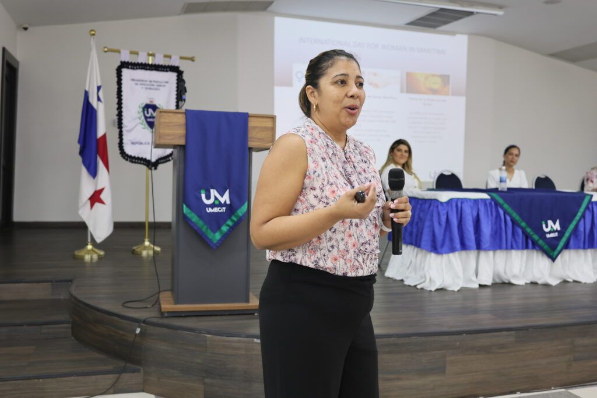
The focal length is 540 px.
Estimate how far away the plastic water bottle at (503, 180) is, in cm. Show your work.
Edge pixels: (504, 166), (502, 190)
True size ≈ 21.7 cm
Size in pixels = sqrt((504 - 502)^2 + (190 - 166)^2) = 24 px
Distance = focal length * true size / size in pixels = 540 * 21.7 / 24 = 488.2 cm
